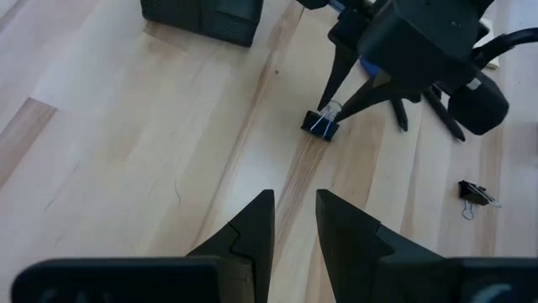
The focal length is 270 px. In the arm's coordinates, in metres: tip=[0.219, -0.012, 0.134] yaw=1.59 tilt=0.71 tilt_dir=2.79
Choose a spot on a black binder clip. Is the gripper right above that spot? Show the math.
Black binder clip: pixel (473, 194)
Going straight down, the gripper lands at: (236, 221)
Gap right in the image: about 0.270 m
Gap up in the image: about 0.032 m
Image right, in the arm's axes = (cos(yaw), sin(yaw)) = (cos(1.59), sin(1.59)) = (-0.019, 1.000)
Image up, in the arm's axes = (-sin(yaw), cos(yaw)) = (-1.000, -0.019)
Move = gap right * image right + gap up * image up = 0.270 * (-0.019, 1.000) + 0.032 * (-1.000, -0.019) = (-0.037, 0.269) m
Target = tip + move = (0.219, -0.012) + (-0.037, 0.269) = (0.182, 0.257) m
Length of the move = sqrt((-0.037)^2 + 0.269^2) = 0.272 m
Lined up (within 0.02 m)? 0.272 >= 0.02, so no
